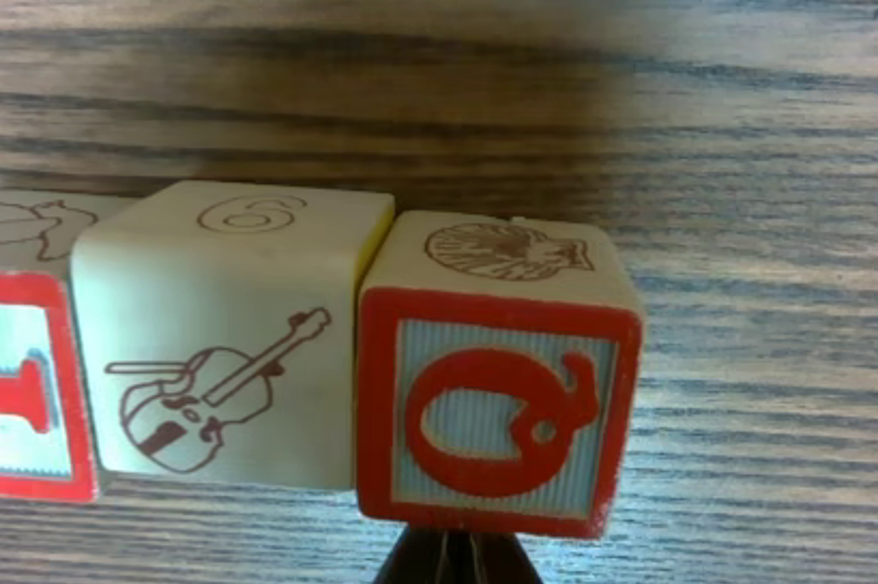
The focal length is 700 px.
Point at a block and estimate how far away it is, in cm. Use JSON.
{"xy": [501, 308], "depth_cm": 7.0}
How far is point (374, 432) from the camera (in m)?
0.076
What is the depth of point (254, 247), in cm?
7.3
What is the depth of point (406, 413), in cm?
7.5
